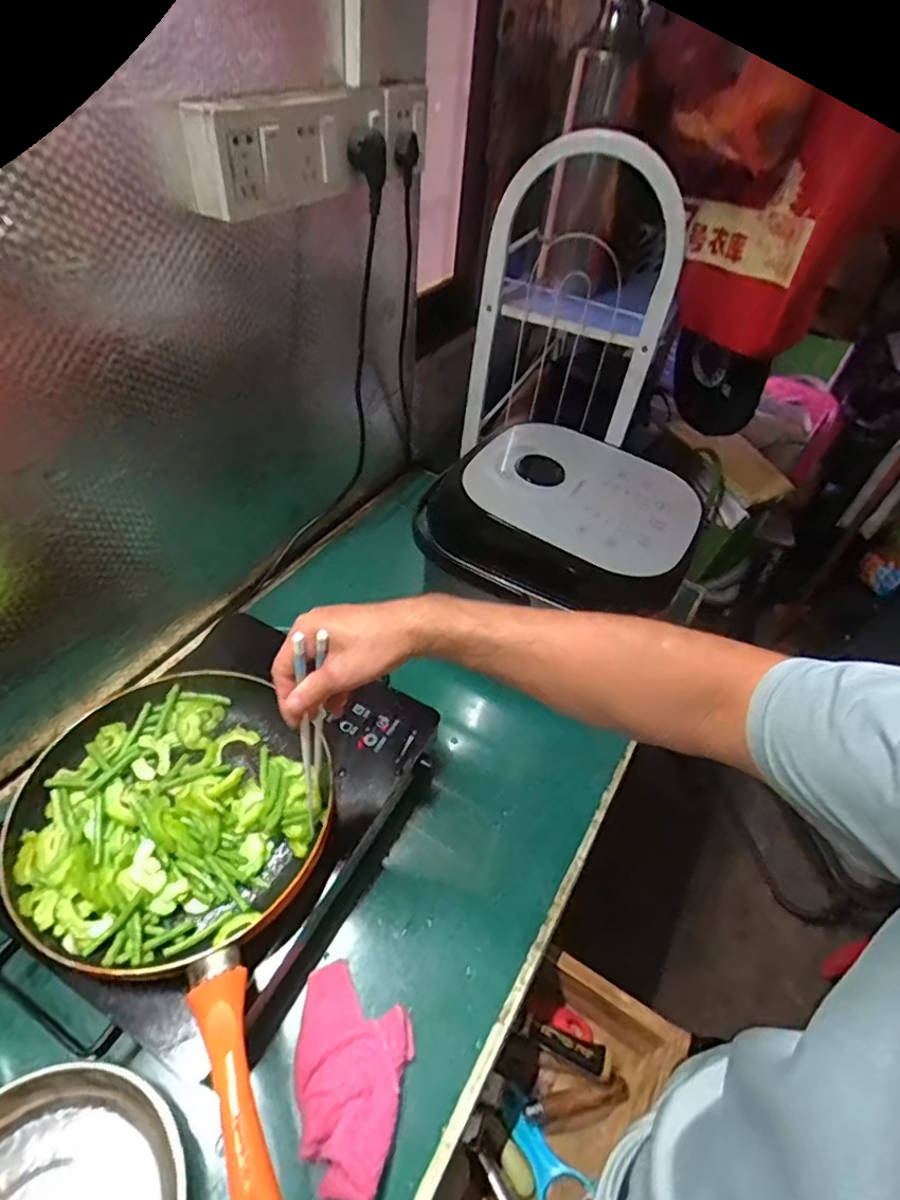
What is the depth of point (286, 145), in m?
0.623
